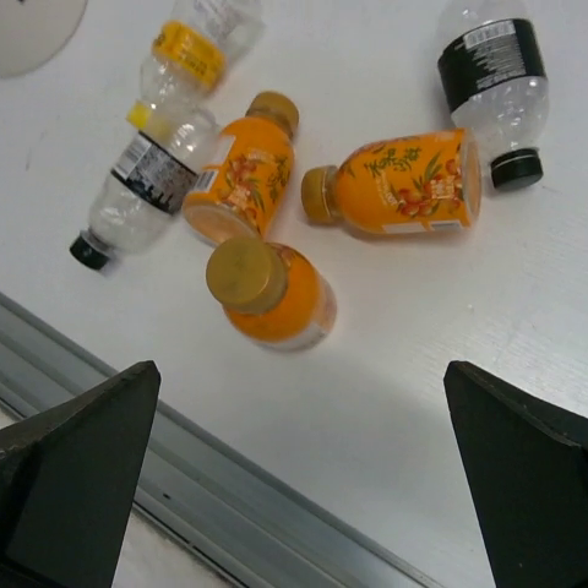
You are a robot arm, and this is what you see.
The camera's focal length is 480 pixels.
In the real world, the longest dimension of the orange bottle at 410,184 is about 11.9 centimetres.
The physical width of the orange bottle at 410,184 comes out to 5.8 centimetres.
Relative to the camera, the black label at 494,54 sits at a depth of 30.6 centimetres.
